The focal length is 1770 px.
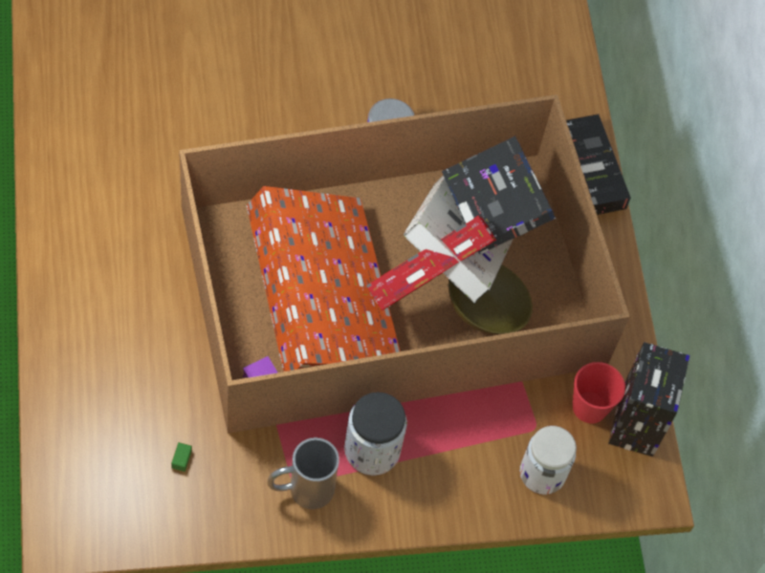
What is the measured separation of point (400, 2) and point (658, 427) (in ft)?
3.003

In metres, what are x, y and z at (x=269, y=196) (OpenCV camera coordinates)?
(-0.173, -0.138, 2.704)

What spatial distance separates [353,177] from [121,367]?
19.23 inches

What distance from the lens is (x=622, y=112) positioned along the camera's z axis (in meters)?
3.497

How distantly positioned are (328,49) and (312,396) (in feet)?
2.263

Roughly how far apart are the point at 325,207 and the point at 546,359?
16.38 inches

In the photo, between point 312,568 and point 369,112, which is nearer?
point 369,112

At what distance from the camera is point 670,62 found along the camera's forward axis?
3157 mm

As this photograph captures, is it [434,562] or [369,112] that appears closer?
[369,112]

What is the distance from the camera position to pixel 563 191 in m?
2.818

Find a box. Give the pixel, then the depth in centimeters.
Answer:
(430, 263), 263.4 centimeters

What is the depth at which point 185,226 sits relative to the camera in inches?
110.95

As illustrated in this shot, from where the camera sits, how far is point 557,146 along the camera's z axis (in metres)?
2.809

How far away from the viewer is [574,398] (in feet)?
8.798

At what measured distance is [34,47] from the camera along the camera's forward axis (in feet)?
9.700

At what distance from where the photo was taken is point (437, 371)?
2.628 m

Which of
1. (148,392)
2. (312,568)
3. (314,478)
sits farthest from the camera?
(312,568)

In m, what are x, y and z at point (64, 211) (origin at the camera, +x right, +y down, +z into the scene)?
(-0.505, -0.119, 2.813)
